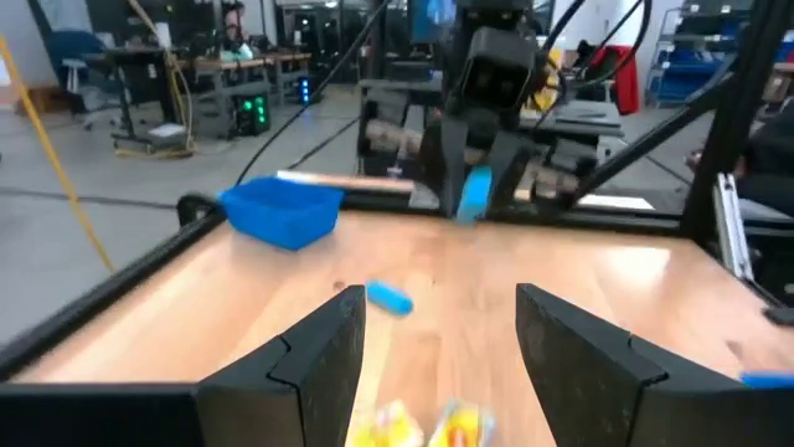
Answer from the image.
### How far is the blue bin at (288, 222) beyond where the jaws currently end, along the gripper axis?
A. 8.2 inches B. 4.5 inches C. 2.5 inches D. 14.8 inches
D. 14.8 inches

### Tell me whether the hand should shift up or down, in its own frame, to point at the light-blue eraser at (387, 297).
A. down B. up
A. down

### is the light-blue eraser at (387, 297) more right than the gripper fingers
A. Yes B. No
B. No

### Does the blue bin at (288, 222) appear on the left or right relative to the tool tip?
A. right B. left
B. left

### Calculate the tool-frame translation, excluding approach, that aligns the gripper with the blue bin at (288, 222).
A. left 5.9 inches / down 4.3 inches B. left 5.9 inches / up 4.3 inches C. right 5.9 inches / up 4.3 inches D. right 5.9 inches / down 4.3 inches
A. left 5.9 inches / down 4.3 inches

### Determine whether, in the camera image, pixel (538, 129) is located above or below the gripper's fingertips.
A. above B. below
A. above

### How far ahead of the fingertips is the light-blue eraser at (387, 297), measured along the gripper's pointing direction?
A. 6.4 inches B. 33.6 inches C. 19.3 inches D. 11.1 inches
D. 11.1 inches

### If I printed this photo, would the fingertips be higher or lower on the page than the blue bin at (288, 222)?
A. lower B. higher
A. lower

